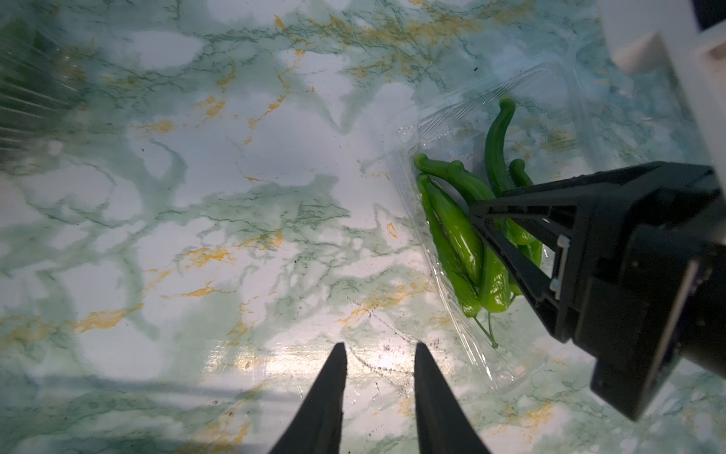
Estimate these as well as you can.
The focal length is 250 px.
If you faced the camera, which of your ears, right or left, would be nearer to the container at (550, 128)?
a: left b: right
a: left
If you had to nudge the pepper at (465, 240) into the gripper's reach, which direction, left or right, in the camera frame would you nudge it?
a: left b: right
a: left
